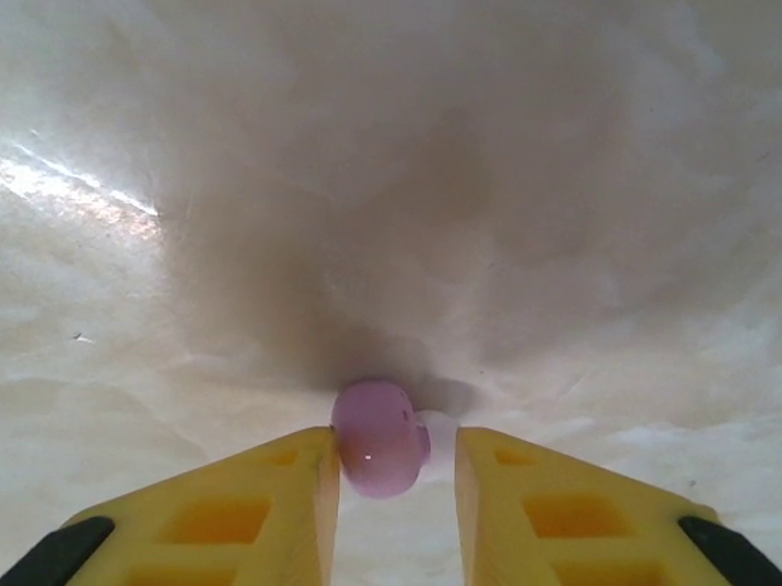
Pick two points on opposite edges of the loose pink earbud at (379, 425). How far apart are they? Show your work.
True span ≈ 2.1 cm
Edges: (368, 379), (397, 495)
Span in the image = sqrt((397 - 368)^2 + (495 - 379)^2) = 120 px
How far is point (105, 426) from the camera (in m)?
0.097
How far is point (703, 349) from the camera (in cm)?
11.3
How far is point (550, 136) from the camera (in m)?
0.081
